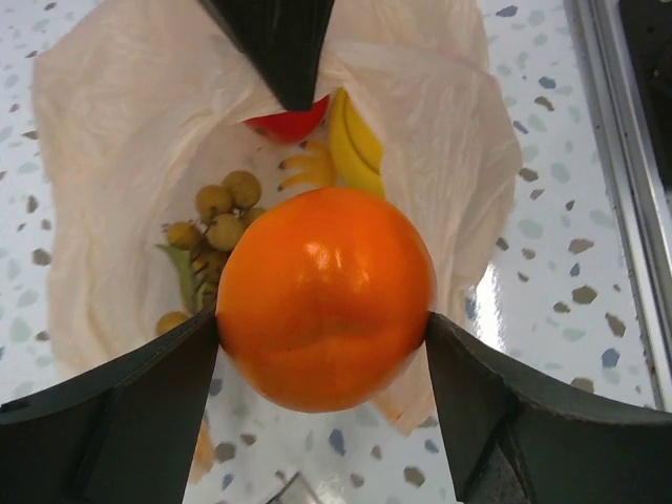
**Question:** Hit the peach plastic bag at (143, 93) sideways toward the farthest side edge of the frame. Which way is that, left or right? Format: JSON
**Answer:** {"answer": "right"}

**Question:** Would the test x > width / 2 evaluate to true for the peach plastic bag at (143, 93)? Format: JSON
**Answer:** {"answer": "no"}

